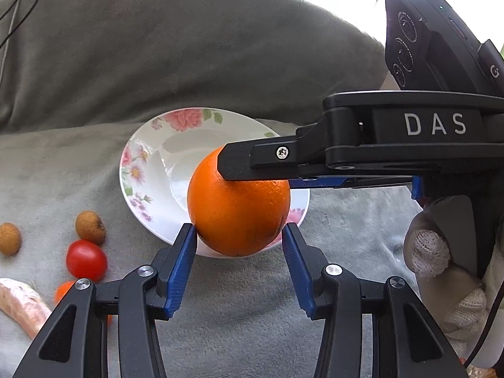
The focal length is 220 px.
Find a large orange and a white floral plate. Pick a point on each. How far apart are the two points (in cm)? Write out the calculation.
Large orange: pixel (237, 218), depth ~ 10.6 cm
White floral plate: pixel (161, 156), depth ~ 21.0 cm
Gap across the image ~ 8.5 cm
Depth gap = 21.0 - 10.6 = 10.4 cm
Total distance = sqrt(gap across the image**2 + depth gap**2) = sqrt(8.5**2 + 10.4**2) = 13.4 cm
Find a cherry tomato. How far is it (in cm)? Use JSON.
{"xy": [87, 261], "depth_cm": 11.6}
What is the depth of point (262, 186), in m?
0.110
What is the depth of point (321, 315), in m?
0.062
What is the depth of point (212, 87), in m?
0.283
